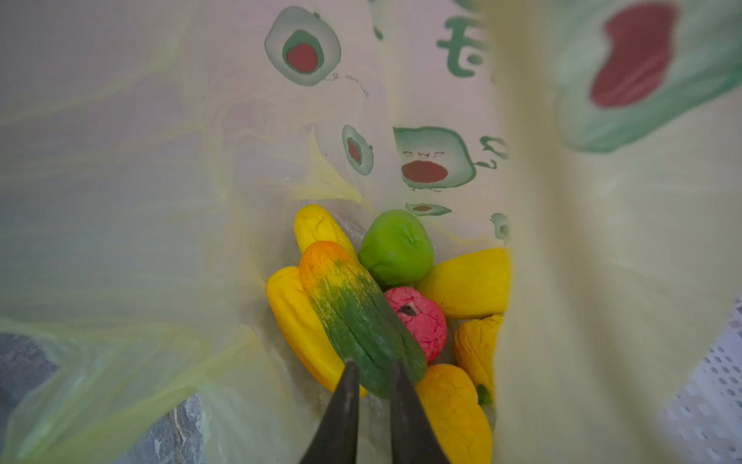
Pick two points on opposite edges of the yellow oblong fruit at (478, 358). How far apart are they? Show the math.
Physical span ≈ 3.1 cm
Edge pixels: (455, 356), (492, 360)
Apparent span = √((492 - 455)² + (360 - 356)²) = 37 px
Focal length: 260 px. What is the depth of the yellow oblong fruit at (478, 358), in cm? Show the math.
Distance = focal length · physical span / apparent span = 260 · 3.1 / 37 = 21.8 cm
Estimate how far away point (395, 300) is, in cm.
21.8
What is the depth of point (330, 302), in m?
0.189
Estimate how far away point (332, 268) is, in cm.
20.3
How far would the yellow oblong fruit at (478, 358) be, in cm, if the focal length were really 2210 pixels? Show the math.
Distance = focal length · physical span / apparent span = 2210 · 3.1 / 37 = 185.2 cm
